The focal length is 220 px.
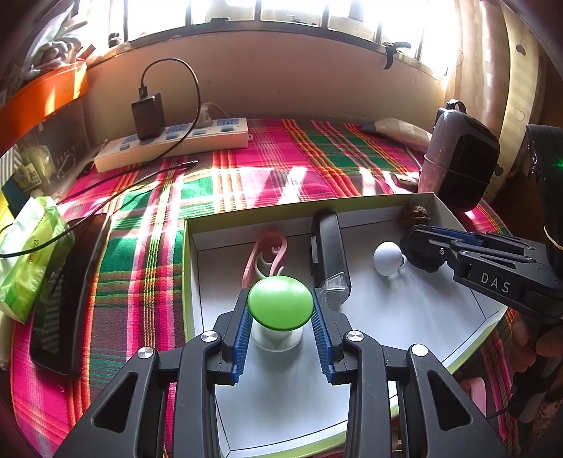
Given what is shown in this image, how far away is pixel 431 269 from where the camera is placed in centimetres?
15.5

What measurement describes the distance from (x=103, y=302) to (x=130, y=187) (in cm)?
15.7

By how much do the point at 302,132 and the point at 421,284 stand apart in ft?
1.025

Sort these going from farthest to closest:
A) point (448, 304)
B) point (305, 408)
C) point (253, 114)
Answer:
point (253, 114) > point (448, 304) > point (305, 408)

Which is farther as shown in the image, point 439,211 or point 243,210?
point 439,211

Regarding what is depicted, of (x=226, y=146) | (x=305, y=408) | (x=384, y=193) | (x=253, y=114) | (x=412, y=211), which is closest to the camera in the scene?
(x=305, y=408)

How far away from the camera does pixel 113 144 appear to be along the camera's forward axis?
258 mm

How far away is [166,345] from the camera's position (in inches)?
4.45

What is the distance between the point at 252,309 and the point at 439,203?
21.4cm

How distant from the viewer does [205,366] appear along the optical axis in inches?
2.43

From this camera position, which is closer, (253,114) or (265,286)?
(265,286)

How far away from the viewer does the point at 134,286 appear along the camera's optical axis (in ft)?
0.447

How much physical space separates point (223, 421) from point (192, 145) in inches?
12.18

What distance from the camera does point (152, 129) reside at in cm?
25.2

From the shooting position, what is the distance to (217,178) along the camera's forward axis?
231mm

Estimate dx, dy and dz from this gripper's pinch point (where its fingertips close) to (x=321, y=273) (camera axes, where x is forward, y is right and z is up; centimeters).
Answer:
(0.2, 2.5, 1.4)

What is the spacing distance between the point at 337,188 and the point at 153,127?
27.7 cm

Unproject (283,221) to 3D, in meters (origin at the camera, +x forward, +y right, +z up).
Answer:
(0.163, 0.001, 0.014)

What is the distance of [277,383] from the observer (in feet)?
0.345

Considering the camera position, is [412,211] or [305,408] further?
[412,211]

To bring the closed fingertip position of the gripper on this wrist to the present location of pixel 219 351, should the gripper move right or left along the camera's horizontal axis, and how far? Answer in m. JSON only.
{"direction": "left", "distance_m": 0.024}

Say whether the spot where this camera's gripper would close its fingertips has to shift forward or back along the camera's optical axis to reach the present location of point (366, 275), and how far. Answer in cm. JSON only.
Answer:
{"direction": "forward", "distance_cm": 2.9}

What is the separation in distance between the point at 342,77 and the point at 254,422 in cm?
56.4

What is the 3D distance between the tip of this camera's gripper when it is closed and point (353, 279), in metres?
0.061

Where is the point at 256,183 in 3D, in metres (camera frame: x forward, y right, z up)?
(0.229, -0.027, 0.061)

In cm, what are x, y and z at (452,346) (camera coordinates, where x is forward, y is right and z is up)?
(11.8, 13.8, -8.6)

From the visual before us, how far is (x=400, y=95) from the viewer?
1.343 feet
